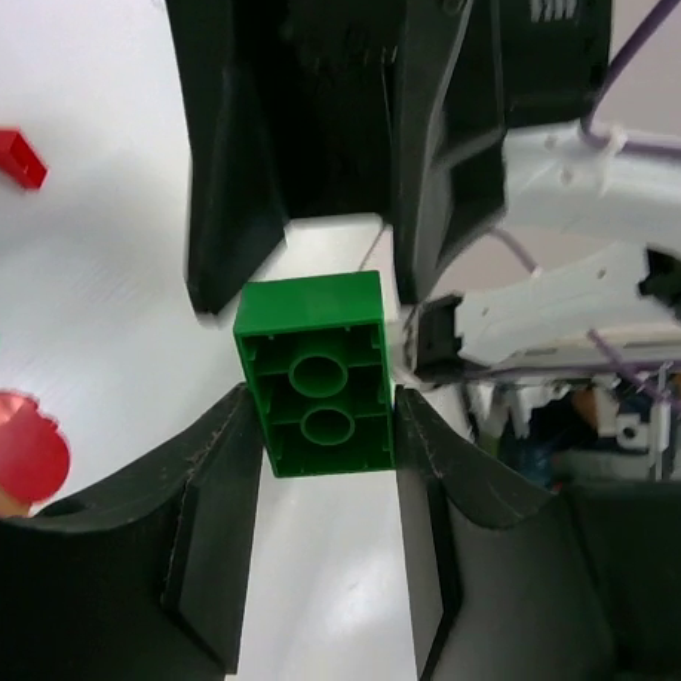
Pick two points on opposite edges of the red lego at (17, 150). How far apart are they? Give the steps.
True size ≈ 2.1 cm
Opposite edges: (3, 171), (25, 140)
Apparent size = √((25 − 3)² + (171 − 140)²) = 38 px
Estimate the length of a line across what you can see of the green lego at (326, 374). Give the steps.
True size ≈ 3.3 cm
Opposite edges: (248, 382), (387, 369)
Apparent size = √((387 − 248)² + (382 − 369)²) = 140 px
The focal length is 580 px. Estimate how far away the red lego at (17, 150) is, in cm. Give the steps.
Depth = focal length × true size / apparent size = 580 × 2.1 / 38 = 32.1 cm
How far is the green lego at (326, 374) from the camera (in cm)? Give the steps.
Depth = focal length × true size / apparent size = 580 × 3.3 / 140 = 13.7 cm
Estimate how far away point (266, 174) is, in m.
0.178
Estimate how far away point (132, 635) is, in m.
0.063
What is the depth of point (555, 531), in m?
0.040
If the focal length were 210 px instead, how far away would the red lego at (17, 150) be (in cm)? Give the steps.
Depth = focal length × true size / apparent size = 210 × 2.1 / 38 = 11.6 cm
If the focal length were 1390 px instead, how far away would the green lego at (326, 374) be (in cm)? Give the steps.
Depth = focal length × true size / apparent size = 1390 × 3.3 / 140 = 32.8 cm
